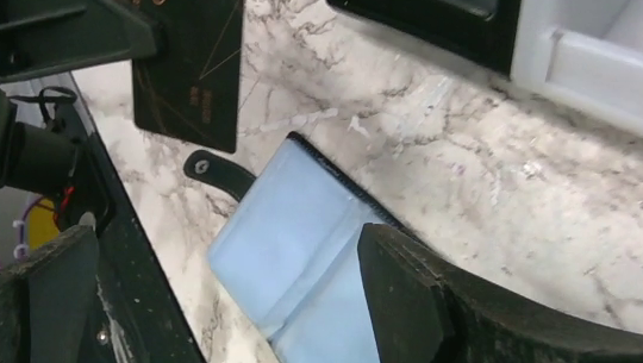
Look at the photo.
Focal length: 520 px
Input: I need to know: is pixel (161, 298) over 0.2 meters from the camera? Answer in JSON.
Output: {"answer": true}
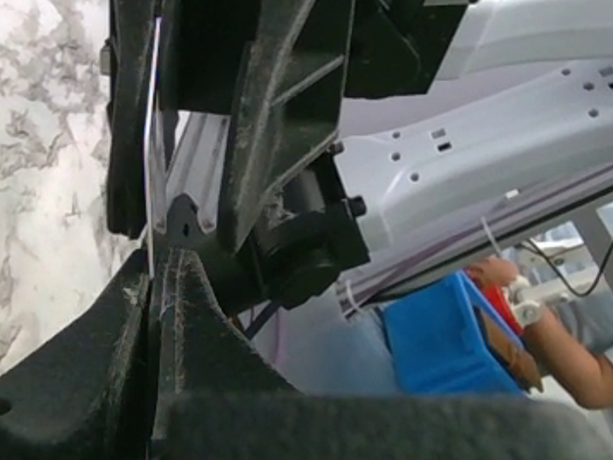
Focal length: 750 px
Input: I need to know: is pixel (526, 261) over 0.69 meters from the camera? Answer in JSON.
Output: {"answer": true}
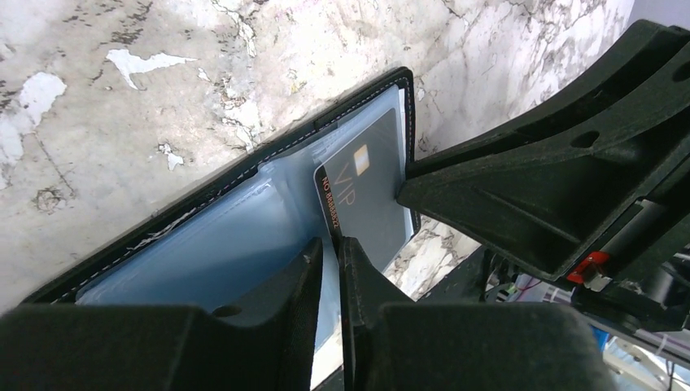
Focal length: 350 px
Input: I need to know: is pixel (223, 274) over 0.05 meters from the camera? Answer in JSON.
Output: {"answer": true}
